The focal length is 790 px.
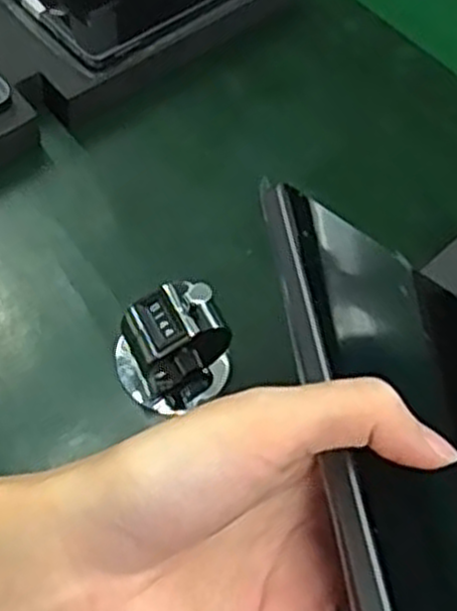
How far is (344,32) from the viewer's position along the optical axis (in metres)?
0.507

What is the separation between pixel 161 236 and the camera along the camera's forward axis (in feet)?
1.397

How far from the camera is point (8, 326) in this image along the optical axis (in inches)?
15.39

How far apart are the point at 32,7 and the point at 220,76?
12.6 cm

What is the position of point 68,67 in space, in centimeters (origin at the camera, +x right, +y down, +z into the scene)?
(-9.2, -13.8, 43.8)

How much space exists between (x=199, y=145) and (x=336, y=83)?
0.329 feet

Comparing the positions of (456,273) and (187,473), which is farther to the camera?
(456,273)

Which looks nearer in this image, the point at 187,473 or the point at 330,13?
the point at 187,473

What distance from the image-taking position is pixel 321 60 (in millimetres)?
499

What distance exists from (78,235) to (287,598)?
0.241 metres

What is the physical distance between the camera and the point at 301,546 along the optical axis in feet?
0.810

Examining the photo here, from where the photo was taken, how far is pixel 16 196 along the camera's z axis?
1.431ft

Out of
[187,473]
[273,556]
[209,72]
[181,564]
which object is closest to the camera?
[187,473]

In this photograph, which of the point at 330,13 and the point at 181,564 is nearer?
the point at 181,564

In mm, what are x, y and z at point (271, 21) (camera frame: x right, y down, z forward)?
(29, -186, 507)

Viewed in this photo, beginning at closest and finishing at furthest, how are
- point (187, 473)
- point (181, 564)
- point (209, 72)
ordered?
point (187, 473), point (181, 564), point (209, 72)

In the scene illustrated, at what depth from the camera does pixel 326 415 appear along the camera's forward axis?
0.212m

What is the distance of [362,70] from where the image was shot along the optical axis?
0.499 meters

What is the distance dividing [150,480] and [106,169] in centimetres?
28.6

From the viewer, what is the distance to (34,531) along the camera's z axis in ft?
0.669

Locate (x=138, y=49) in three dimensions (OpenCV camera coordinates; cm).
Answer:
(-5.3, -15.2, 45.4)

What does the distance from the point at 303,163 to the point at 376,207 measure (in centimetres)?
4.9

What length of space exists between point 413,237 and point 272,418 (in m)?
0.276
